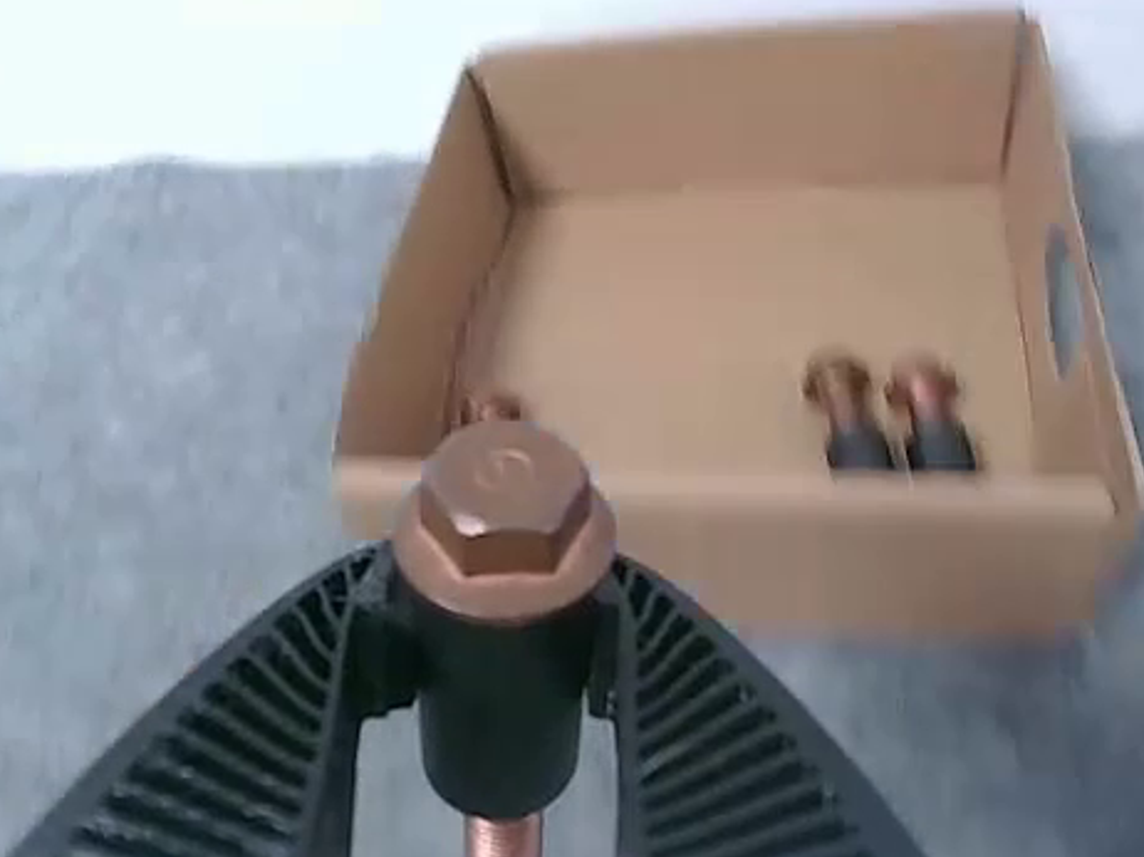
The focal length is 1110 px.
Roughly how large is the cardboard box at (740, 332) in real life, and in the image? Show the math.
Real span ~ 19.7 cm
Endpoints: (360, 346), (1100, 320)
Span in the image = sqrt((1100 - 360)**2 + (346 - 320)**2) = 740 px
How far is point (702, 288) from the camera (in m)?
0.393
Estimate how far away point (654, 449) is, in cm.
35.2
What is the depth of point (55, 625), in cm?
35.3
